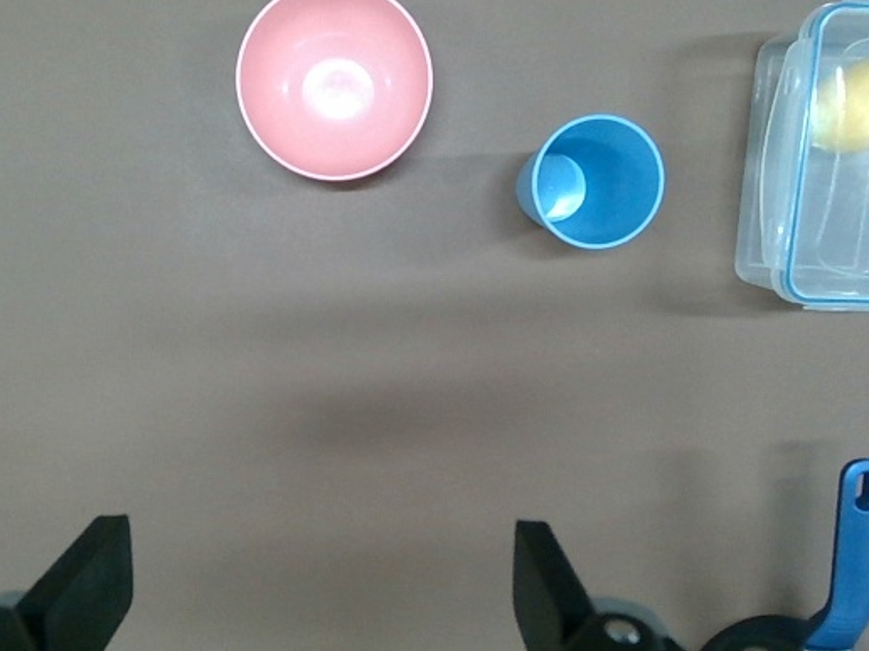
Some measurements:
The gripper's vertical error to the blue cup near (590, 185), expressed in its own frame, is 10.5 cm up.
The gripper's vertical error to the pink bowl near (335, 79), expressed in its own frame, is 18.3 cm up.
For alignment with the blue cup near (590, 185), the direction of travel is right.
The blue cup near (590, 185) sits 49.7 cm from the camera.
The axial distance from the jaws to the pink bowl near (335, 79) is 34.5 cm.
